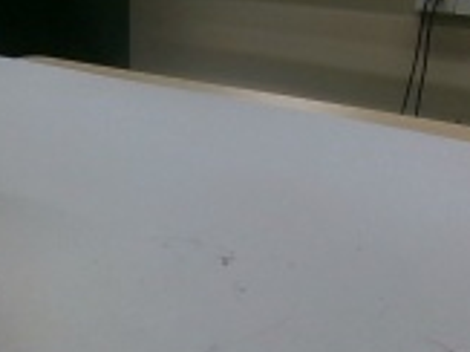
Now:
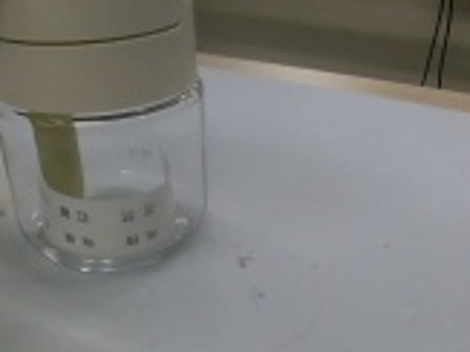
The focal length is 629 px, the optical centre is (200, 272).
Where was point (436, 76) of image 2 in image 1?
[413, 111]
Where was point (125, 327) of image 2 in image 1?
[114, 315]
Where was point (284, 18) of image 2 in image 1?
[267, 54]
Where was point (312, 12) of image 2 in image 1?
[295, 49]
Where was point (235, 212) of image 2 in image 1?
[218, 217]
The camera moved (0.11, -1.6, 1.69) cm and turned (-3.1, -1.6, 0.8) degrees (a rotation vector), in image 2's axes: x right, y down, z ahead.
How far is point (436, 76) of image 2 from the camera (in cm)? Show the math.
In image 1: (413, 111)
Lens distortion: small
Corrected for the turn = (413, 111) rotated by (3.1, 1.6, -0.8) degrees = (434, 69)
Shift in y = 69 - 76 = -7 px, too small to triangulate
Estimated depth ≈ 143.9 cm
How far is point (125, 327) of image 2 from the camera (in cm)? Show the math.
In image 1: (114, 315)
Lens distortion: small
Corrected for the turn = (114, 315) rotated by (3.1, 1.6, -0.8) degrees = (132, 282)
Shift in y = 282 - 327 = -45 px
Pixels from centre = 282 - 272 = 10 px
Depth = (focal length × move down - pixels from centre × move ahead) / shift = (629 × (-1.6) - 10 × 1.69) / (-45) = (-1006.4 - 16.9) / (-45) = -1023.3 / (-45) = 22.7 cm
